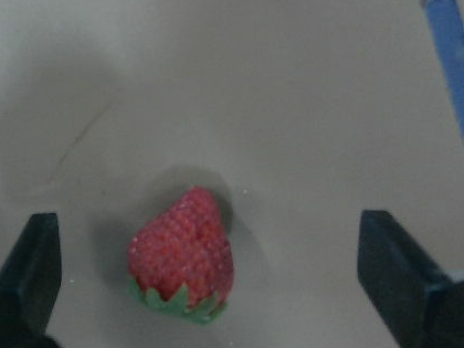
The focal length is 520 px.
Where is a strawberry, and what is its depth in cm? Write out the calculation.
Location: (180, 263)
Edge pixels: (154, 220), (224, 306)
Size in pixels = √((224 - 154)² + (306 - 220)²) = 111 px
Real size ≈ 3.2 cm
Distance = focal length × real size / size in pixels = 520 × 3.2 / 111 = 15.0 cm
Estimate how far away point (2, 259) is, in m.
0.16
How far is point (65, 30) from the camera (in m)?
0.14
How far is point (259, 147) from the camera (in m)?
0.16
